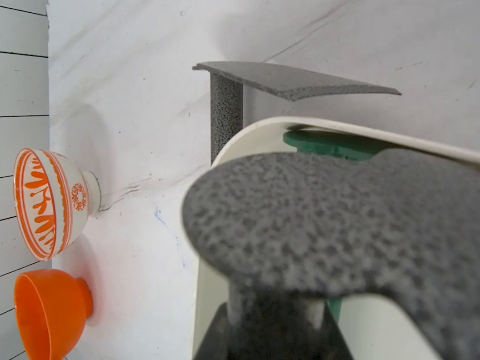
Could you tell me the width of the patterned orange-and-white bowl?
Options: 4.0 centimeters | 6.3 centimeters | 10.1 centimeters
10.1 centimeters

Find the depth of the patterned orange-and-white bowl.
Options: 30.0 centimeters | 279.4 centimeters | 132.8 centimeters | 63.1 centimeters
30.0 centimeters

